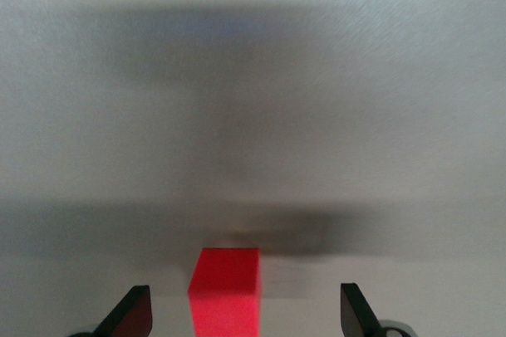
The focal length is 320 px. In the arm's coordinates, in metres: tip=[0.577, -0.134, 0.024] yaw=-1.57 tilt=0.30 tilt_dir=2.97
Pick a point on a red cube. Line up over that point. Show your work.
Red cube: pixel (226, 305)
Spot straight below the gripper: (247, 287)
Gap right in the picture ≈ -0.010 m
Gap up in the picture ≈ -0.007 m
Picture right, in the arm's axes = (cos(yaw), sin(yaw)) = (cos(-1.57), sin(-1.57)) = (0.001, -1.000)
Picture up, in the arm's axes = (-sin(yaw), cos(yaw)) = (1.000, 0.001)
Move = gap right * picture right + gap up * picture up = -0.010 * (0.001, -1.000) + (-0.007) * (1.000, 0.001) = (-0.007, 0.010) m
New position = tip + move = (0.577, -0.134) + (-0.007, 0.010) = (0.570, -0.124) m
Distance to move = sqrt((-0.007)^2 + 0.010^2) = 0.012 m
Lined up before moving (within 0.02 m)? 0.012 < 0.02, so yes
